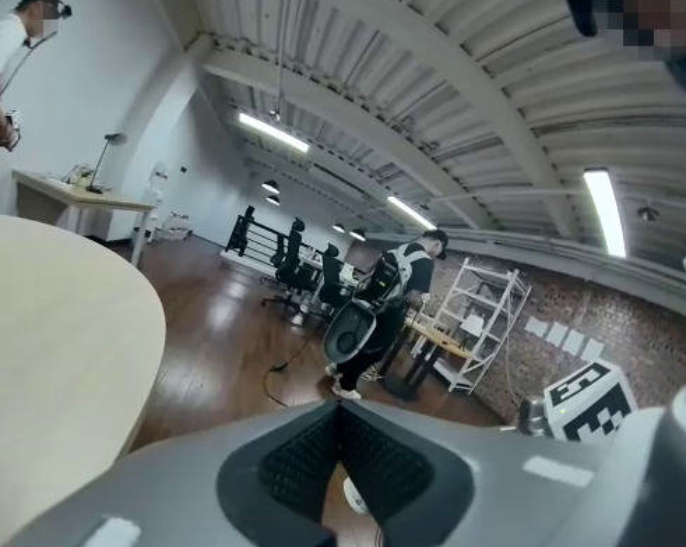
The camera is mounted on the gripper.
Input: Find the distance between the surface at (x=375, y=172) and the surface at (x=341, y=194). I need it in centimeters. A rough figure will do.
Output: 95
Input: Need depth of the surface at (x=375, y=172) from the camera. I need it in centimeters. A rough figure will do.
Output: 365
Input: Report the depth value at the surface at (x=144, y=293). I need it in centimeters. A rough figure will do.
Output: 32
